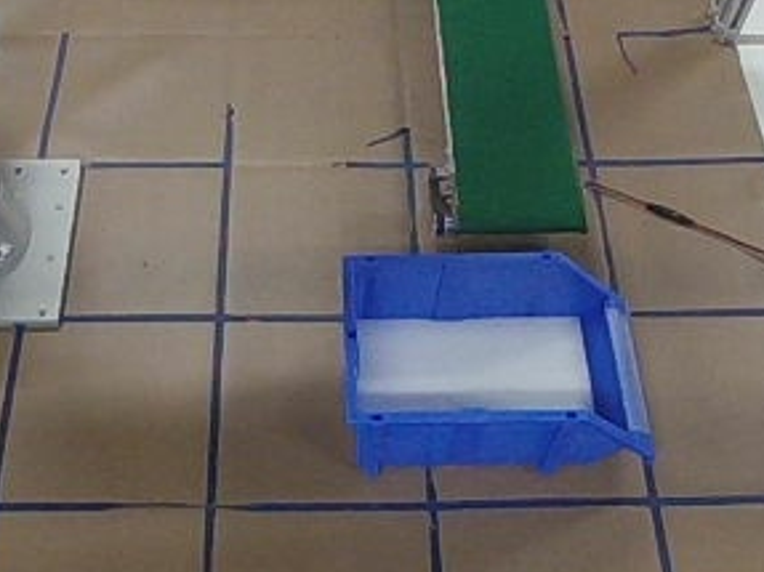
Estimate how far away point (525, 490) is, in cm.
106.7
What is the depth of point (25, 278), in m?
1.196
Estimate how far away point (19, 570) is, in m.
1.030
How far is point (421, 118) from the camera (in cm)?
133.5
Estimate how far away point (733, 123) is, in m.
1.329
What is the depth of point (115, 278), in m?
1.217
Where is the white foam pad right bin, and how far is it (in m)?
(400, 363), 1.113 m
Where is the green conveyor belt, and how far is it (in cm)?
(512, 158), 121.1 cm
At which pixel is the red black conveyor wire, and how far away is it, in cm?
(661, 211), 125.6 cm
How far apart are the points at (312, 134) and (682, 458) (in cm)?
63.1
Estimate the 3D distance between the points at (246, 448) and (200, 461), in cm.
5.2
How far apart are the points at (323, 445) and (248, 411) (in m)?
0.095
